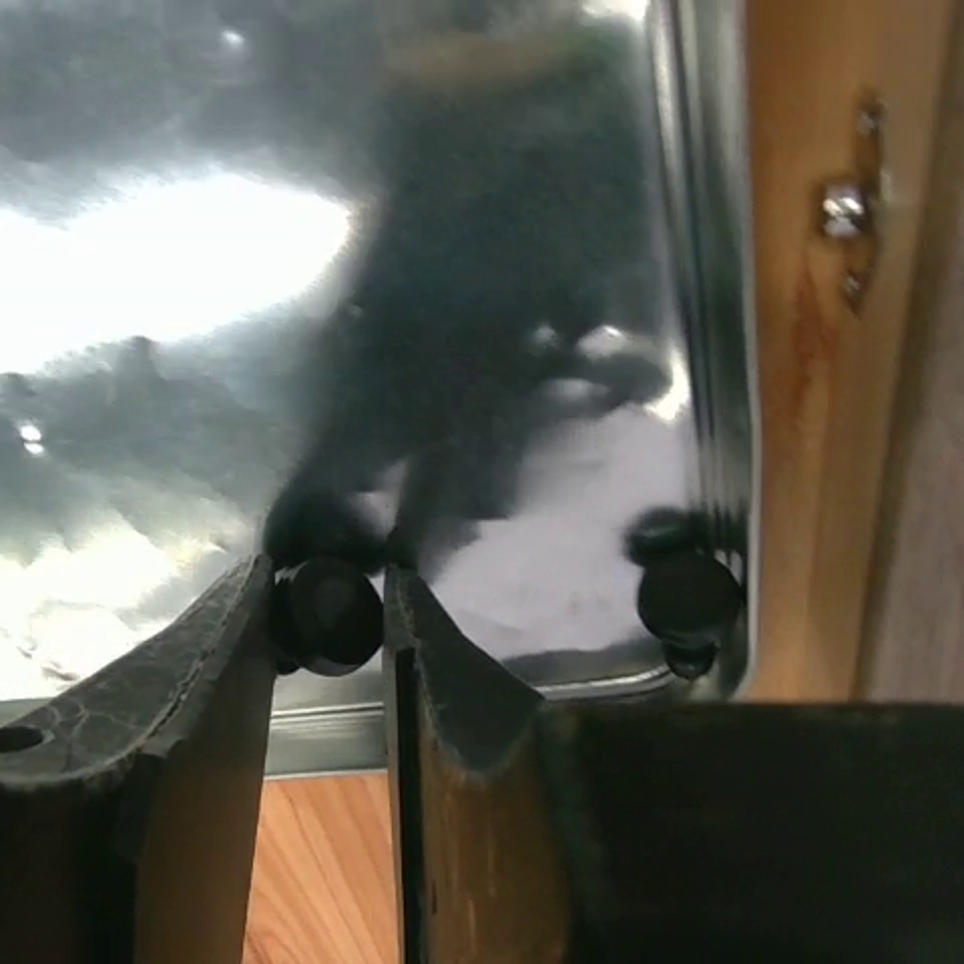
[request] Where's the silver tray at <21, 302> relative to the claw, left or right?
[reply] Left.
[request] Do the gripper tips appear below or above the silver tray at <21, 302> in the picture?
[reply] In the picture, the gripper tips are below the silver tray at <21, 302>.
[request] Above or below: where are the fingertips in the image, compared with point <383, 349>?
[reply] In the image, the fingertips are below point <383, 349>.
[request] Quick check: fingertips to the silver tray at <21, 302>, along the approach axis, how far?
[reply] The silver tray at <21, 302>: 21 millimetres.
